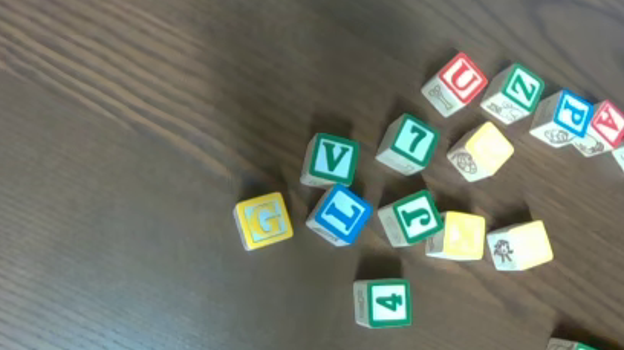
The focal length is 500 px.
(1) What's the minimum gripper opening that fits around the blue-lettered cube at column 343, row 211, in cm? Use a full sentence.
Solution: To grasp the blue-lettered cube at column 343, row 211, the gripper must open about 3.2 cm.
